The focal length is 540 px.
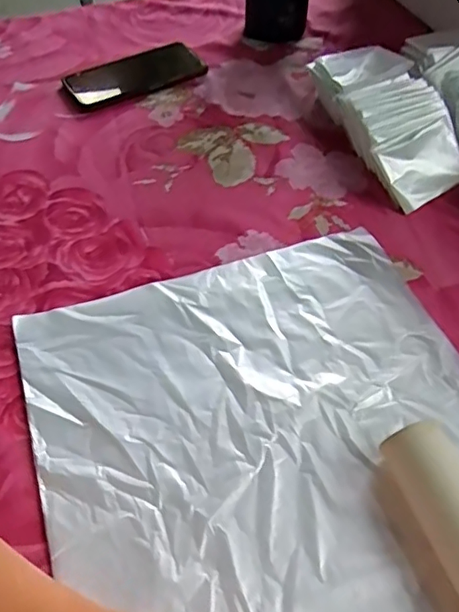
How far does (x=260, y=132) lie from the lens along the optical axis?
1.844 ft

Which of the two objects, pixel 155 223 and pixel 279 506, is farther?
pixel 155 223

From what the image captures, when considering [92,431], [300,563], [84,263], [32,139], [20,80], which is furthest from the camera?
[20,80]

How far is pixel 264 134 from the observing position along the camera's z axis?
1.842 ft

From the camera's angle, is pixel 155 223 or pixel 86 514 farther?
pixel 155 223

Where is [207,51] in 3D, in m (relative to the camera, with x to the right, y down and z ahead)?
(-0.028, -0.305, 0.648)

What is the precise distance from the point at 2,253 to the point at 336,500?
13.46 inches

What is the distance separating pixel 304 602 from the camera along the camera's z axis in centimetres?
30.3

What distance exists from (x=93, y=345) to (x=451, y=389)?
0.851 ft

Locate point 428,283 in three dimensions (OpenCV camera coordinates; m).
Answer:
(0.162, -0.018, 0.450)

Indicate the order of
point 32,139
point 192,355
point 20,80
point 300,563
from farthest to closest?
point 20,80
point 32,139
point 192,355
point 300,563

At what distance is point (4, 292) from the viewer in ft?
1.435

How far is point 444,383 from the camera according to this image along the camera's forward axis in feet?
1.267

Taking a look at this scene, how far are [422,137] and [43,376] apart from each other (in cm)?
39.1

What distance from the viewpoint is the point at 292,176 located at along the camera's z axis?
526mm

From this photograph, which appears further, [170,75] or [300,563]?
[170,75]

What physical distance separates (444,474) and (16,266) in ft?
1.195

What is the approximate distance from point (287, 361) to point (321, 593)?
0.154 meters

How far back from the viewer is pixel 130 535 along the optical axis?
0.321 metres

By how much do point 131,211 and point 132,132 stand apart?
119 millimetres

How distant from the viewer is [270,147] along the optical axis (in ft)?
1.794

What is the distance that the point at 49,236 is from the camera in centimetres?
47.6

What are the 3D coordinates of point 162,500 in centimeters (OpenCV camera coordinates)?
(-4.2, 12.3, 33.5)
